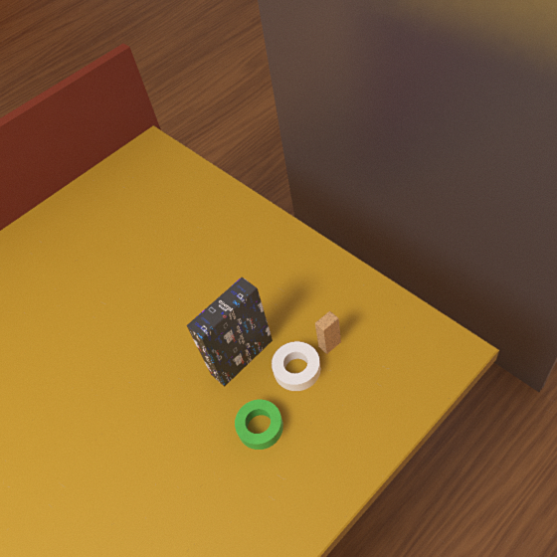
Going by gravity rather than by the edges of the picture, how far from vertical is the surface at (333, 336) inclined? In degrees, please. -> ~0°.
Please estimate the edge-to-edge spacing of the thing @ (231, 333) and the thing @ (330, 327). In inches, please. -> ~2.5 inches.
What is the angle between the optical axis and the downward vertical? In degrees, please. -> ~37°.
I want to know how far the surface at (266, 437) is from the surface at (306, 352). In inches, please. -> ~4.8 inches.
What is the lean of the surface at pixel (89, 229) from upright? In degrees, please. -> ~90°.
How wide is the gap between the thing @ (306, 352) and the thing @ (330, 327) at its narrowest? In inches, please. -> ~0.5 inches.
